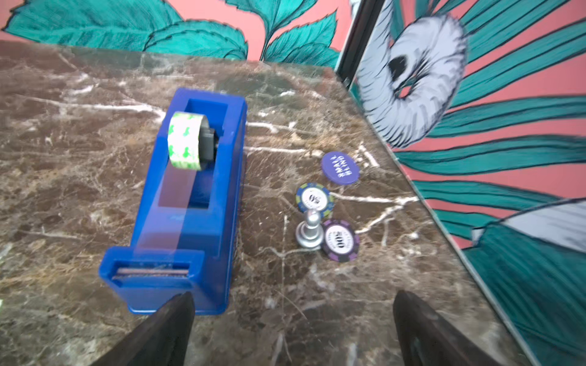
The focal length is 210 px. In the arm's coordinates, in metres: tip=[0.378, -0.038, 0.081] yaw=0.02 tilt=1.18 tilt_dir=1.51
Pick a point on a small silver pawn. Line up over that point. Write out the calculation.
Small silver pawn: at (309, 233)
Spot straight below the gripper: (272, 329)
Gap right in the picture ≈ 0.026 m
Gap up in the picture ≈ 0.063 m
Picture right, in the arm's axes = (cos(yaw), sin(yaw)) = (cos(0.02), sin(0.02)) = (1.000, 0.020)
Picture up, in the arm's axes = (-sin(yaw), cos(yaw)) = (-0.020, 1.000)
Move = gap right · picture right + gap up · picture up = 0.026 · (1.000, 0.020) + 0.063 · (-0.020, 1.000) = (0.025, 0.064) m
Goal = tip + move = (0.378, -0.038) + (0.025, 0.064) = (0.403, 0.026) m
Distance to move = √(0.025² + 0.064²) = 0.069 m
Lined up to begin with (within 0.02 m)? 0.069 ≥ 0.02, so no
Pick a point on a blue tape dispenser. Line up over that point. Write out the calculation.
Blue tape dispenser: at (186, 202)
Spot straight below the gripper: (272, 329)
Gap right in the picture ≈ -0.065 m
Gap up in the picture ≈ 0.053 m
Picture right, in the arm's axes = (cos(yaw), sin(yaw)) = (cos(0.02), sin(0.02)) = (1.000, 0.020)
Picture up, in the arm's axes = (-sin(yaw), cos(yaw)) = (-0.020, 1.000)
Move = gap right · picture right + gap up · picture up = -0.065 · (1.000, 0.020) + 0.053 · (-0.020, 1.000) = (-0.066, 0.052) m
Goal = tip + move = (0.378, -0.038) + (-0.066, 0.052) = (0.312, 0.014) m
Distance to move = √((-0.066)² + 0.052²) = 0.084 m
Lined up to begin with (within 0.02 m)? 0.084 ≥ 0.02, so no
